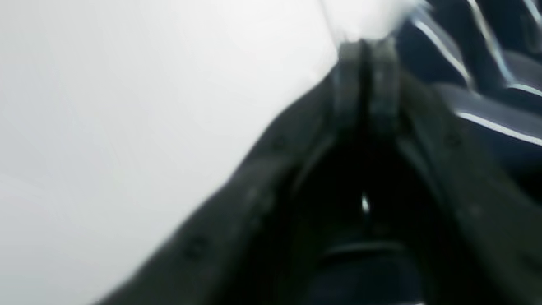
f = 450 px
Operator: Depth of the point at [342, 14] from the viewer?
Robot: Approx. 209 mm.
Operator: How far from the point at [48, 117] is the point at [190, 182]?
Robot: Approx. 70 mm.
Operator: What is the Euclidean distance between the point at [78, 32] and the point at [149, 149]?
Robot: Approx. 65 mm.
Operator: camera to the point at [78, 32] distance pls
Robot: Approx. 227 mm.
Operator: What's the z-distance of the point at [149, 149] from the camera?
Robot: Approx. 218 mm.
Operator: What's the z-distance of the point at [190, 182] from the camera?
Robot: Approx. 213 mm.
